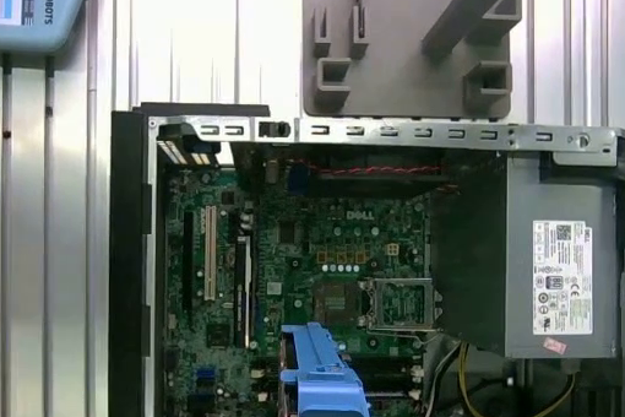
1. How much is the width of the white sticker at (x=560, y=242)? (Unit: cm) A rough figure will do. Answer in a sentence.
The estimated width of the white sticker at (x=560, y=242) is 4 cm.
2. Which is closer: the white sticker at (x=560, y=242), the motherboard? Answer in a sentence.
In the comparison between the white sticker at (x=560, y=242) and the motherboard, the closer to the camera is the white sticker.
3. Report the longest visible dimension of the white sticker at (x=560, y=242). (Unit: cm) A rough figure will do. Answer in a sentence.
The actual length of the white sticker at (x=560, y=242) is close to 8 cm.
